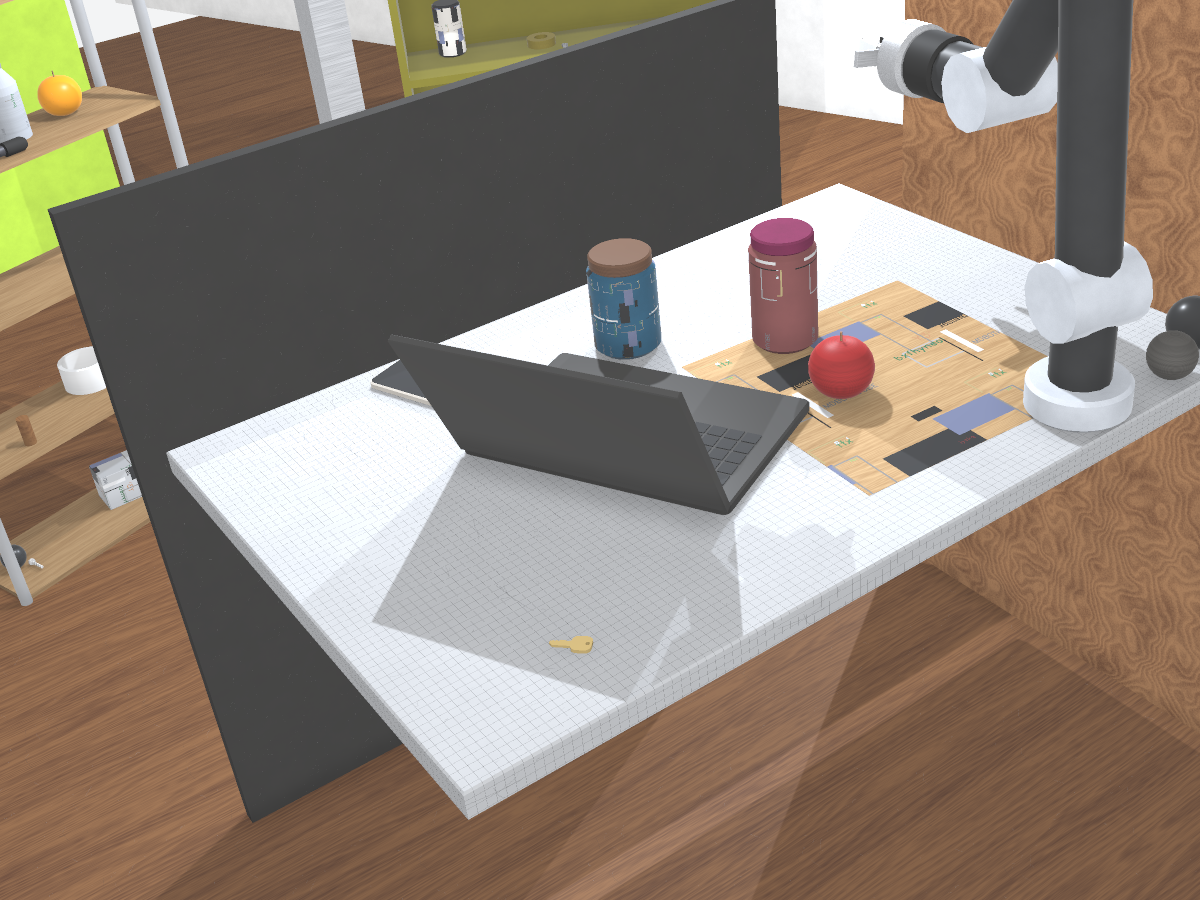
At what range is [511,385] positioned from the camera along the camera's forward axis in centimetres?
132.1

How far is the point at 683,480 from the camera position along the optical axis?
4.396 ft

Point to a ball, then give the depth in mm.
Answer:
(1172, 355), 1456 mm

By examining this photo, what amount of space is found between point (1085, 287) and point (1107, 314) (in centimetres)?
3.7

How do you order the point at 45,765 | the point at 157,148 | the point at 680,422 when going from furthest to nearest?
the point at 157,148 → the point at 45,765 → the point at 680,422

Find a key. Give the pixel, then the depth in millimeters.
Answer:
(575,644), 1229 millimeters

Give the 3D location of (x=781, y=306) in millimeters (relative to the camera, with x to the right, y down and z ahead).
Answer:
(196, -155, 1569)

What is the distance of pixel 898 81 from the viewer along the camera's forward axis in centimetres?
156.2

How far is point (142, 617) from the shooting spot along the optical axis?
96.27 inches

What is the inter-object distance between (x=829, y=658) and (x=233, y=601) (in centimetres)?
89.0

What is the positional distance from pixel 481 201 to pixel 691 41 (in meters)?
0.361

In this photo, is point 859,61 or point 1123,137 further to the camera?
point 859,61

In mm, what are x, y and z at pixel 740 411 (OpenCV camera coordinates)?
(144, -40, 1495)

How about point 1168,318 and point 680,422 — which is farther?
point 1168,318

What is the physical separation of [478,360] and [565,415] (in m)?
0.094

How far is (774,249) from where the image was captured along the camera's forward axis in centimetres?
153.7

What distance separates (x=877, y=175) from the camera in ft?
12.048

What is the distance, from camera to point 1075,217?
1.335m

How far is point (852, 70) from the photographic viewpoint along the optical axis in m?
3.950
